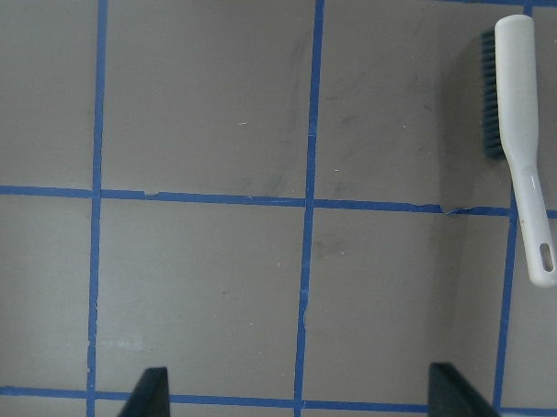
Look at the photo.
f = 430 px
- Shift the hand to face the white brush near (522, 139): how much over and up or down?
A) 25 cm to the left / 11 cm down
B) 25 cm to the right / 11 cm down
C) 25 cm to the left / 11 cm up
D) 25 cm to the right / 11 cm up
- D)
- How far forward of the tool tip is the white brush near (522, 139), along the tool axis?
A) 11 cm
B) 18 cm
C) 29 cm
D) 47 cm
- C)
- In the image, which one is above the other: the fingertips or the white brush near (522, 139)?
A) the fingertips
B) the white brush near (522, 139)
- B)
